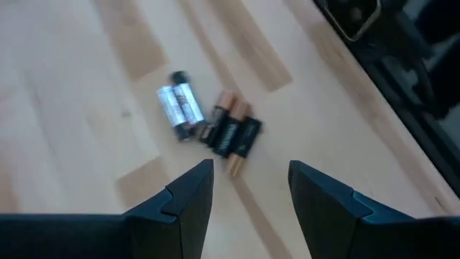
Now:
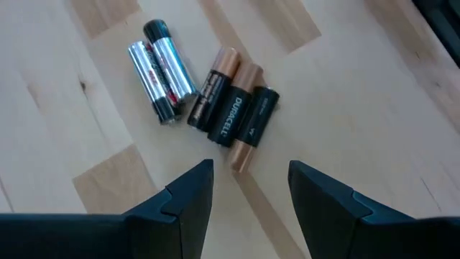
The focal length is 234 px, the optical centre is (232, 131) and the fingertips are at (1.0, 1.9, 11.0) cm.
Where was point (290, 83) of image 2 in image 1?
[270, 114]
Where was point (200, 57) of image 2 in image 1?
[208, 96]
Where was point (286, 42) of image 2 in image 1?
[269, 85]
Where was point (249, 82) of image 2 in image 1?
[241, 113]
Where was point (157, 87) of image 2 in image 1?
[176, 116]
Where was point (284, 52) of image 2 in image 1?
[267, 92]
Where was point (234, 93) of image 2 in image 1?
[230, 121]
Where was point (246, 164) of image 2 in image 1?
[238, 171]
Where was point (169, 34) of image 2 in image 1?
[188, 80]
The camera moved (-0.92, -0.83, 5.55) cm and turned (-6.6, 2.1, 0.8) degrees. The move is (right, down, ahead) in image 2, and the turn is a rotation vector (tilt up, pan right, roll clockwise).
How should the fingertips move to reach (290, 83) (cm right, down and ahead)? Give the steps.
Same point in image 1: (270, 114)
Lens distortion: small
Without the rotation = (270, 114) rotated by (6.6, -2.1, -0.8) degrees = (261, 86)
Parallax in x = 261 − 290 = -29 px
Pixels from centre = 261 − 232 = 29 px
Depth = (focal length × move right − pixels from centre × move ahead) ÷ parallax = (234 × (-0.92) − 29 × 5.55) ÷ (-29) = (-215.28 − 160.95) ÷ (-29) = -376.23 ÷ (-29) = 13.0 cm
Right of the camera = (x − centre x) × depth ÷ focal length = (290 − 232) × 13.0 ÷ 234 = 3.2 cm
Down from the camera = (y − centre y) × depth ÷ focal length = (83 − 131) × 13.0 ÷ 234 = -2.7 cm
From the fingertips = (right, down, depth) − fingertips = (3.2, -2.7, 13.0) − (1.0, 1.9, 11.0) = (2.2, -4.6, 2.0) cm
Between the fingers? no
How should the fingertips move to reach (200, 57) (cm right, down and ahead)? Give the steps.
Same point in image 1: (208, 96)
Lens distortion: small
Without the rotation = (208, 96) rotated by (6.6, -2.1, -0.8) degrees = (198, 68)
Parallax in y = 68 − 57 = 11 px
Pixels from centre = 68 − 131 = -63 px
Depth = (focal length × move down − pixels from centre × move ahead) ÷ parallax = (234 × (-0.83) − (-63) × 5.55) ÷ 11 = (-194.22 − (-349.65)) ÷ 11 = 155.43 ÷ 11 = 14.1 cm
Right of the camera = (x − centre x) × depth ÷ focal length = (200 − 232) × 14.1 ÷ 234 = -1.9 cm
Down from the camera = (y − centre y) × depth ÷ focal length = (57 − 131) × 14.1 ÷ 234 = -4.5 cm
From the fingertips = (right, down, depth) − fingertips = (-1.9, -4.5, 14.1) − (1.0, 1.9, 11.0) = (-2.9, -6.4, 3.1) cm
Between the fingers? no
